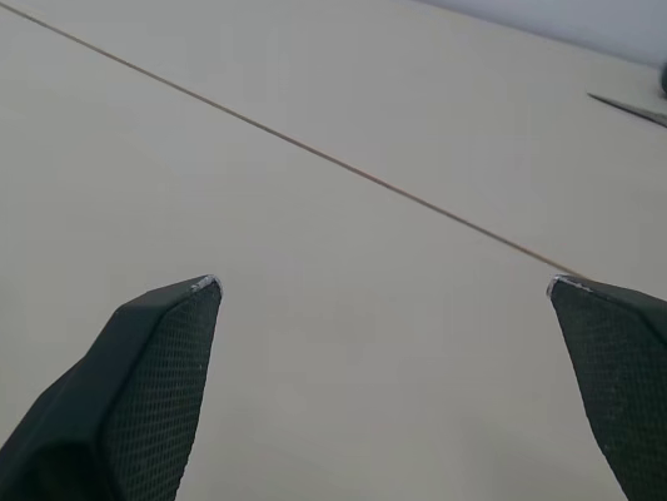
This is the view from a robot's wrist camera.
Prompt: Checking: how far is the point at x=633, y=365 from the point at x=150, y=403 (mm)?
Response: 70

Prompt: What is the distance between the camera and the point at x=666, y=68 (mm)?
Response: 449

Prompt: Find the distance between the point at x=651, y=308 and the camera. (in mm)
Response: 72

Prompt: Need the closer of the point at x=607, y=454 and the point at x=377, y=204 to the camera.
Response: point at x=607, y=454

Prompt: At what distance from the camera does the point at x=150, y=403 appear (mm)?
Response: 67

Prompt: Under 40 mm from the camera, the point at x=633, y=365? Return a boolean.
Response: False

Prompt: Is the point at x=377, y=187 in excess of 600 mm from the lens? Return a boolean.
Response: False

